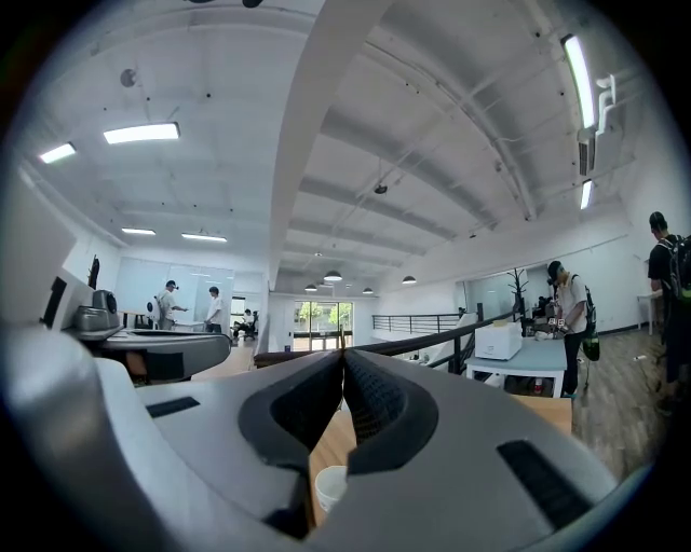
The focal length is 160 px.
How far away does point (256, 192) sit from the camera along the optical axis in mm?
2975

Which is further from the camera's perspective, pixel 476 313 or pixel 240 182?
pixel 476 313

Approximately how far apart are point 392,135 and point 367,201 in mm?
1656

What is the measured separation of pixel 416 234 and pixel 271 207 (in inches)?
177.43

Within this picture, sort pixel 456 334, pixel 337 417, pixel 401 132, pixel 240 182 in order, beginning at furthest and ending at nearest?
pixel 240 182
pixel 401 132
pixel 456 334
pixel 337 417

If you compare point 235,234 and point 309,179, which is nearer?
point 309,179

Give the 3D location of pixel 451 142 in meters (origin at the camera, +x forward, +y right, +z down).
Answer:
(1.804, 1.593, -1.971)

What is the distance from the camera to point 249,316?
486.0 centimetres

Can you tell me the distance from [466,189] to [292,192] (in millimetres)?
3521

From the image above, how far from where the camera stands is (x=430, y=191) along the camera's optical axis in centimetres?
302.9

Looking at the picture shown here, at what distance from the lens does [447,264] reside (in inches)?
191.21

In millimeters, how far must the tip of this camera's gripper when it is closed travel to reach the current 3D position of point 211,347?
105

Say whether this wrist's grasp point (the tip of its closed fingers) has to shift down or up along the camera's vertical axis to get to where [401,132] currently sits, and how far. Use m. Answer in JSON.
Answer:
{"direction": "up", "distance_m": 2.053}

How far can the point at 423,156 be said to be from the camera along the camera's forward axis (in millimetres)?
2132

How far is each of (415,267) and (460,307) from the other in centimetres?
214.2

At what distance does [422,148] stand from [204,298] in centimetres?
614.9

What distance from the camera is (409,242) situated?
5286 mm

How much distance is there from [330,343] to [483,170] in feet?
22.07

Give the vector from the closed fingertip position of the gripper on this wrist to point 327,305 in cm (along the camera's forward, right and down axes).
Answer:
(626.9, -72.5, 123.6)

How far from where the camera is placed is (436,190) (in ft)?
8.80

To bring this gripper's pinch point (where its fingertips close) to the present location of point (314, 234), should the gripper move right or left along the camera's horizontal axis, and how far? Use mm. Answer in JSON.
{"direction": "left", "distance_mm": 904}

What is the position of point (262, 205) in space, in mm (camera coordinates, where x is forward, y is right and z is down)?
(3384, -1927, -1579)

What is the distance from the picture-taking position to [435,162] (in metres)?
2.24

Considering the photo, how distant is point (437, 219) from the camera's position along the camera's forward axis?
4058mm

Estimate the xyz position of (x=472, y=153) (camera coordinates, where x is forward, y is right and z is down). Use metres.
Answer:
(1.883, 2.043, -1.943)

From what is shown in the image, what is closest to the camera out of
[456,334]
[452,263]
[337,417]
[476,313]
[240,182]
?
[337,417]

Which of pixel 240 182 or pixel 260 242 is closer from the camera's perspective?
pixel 240 182
